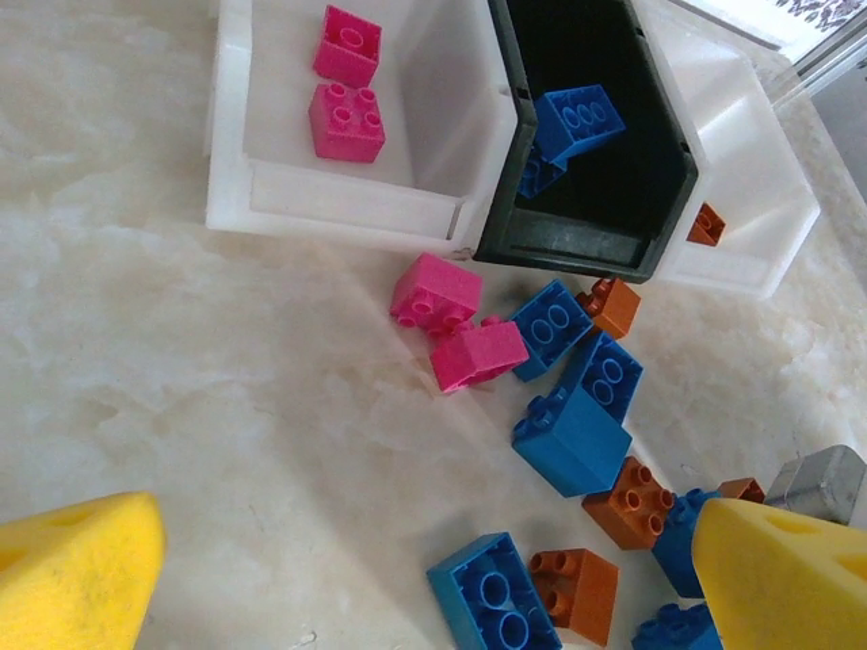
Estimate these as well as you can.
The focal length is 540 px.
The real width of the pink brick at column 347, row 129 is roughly four centimetres.
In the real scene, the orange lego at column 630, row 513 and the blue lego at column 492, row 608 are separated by nine centimetres, point to point.
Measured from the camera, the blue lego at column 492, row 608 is twenty centimetres away.
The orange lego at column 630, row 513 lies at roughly twenty-five centimetres from the camera.
